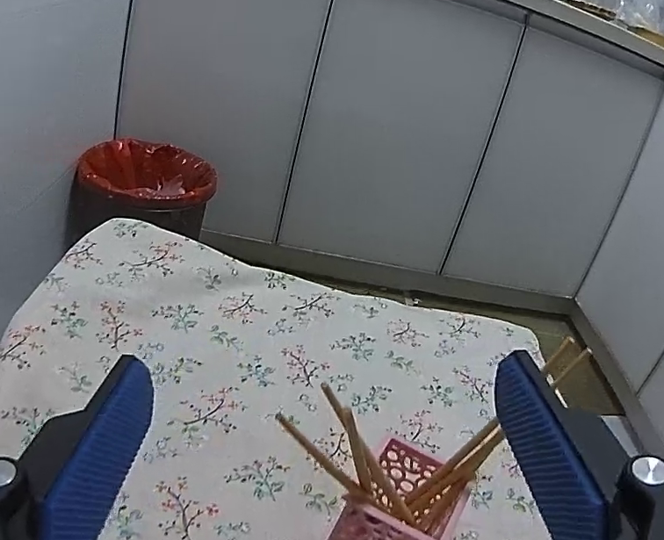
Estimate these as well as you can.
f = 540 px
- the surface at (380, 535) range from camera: 13.6in
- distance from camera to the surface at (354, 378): 23.0in
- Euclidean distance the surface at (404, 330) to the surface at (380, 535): 13.6in
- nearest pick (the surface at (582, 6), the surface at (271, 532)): the surface at (271, 532)
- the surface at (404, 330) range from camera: 26.3in
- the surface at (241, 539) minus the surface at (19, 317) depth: -3.1in
